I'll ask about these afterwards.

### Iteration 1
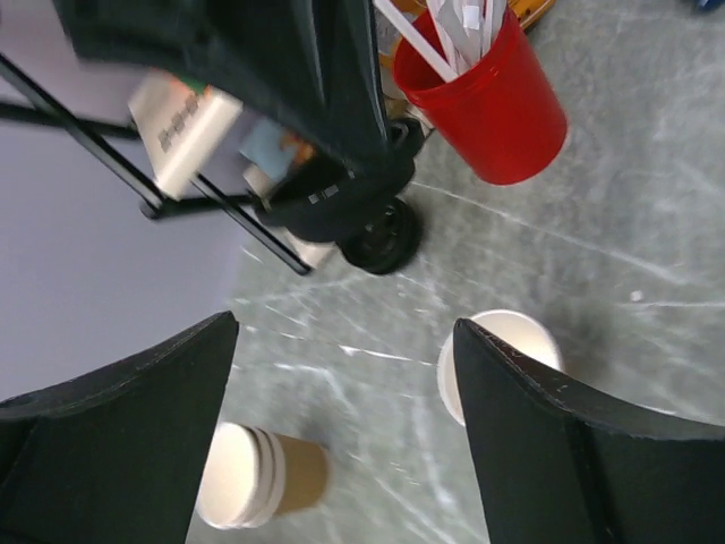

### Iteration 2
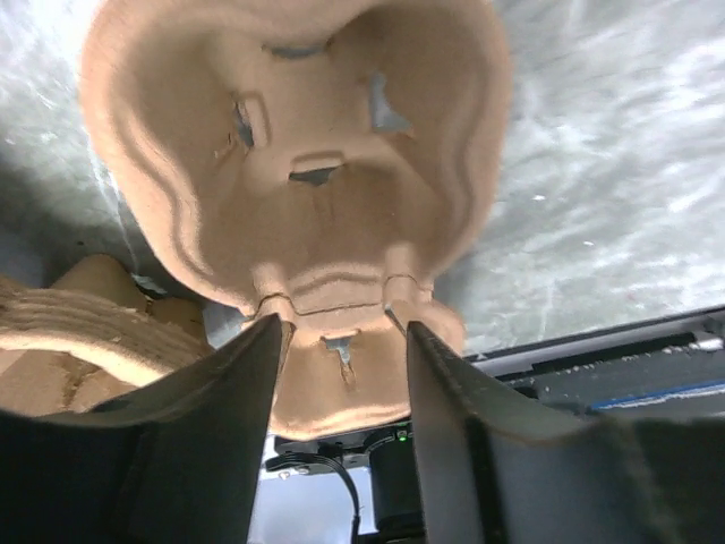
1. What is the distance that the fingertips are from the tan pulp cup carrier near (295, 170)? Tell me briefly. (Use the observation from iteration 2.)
About 6.3 cm.
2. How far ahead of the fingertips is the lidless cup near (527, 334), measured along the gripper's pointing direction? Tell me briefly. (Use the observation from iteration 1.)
It's 8.7 cm.
